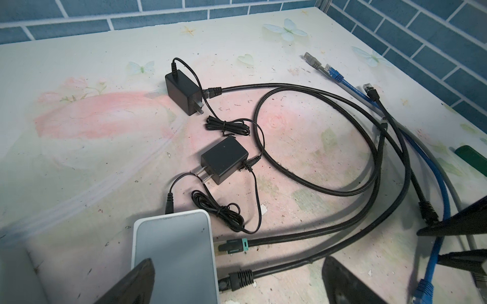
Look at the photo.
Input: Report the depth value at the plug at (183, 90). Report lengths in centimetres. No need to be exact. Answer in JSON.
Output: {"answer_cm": 23}
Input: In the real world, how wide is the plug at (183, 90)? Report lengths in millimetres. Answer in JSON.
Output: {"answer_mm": 40}
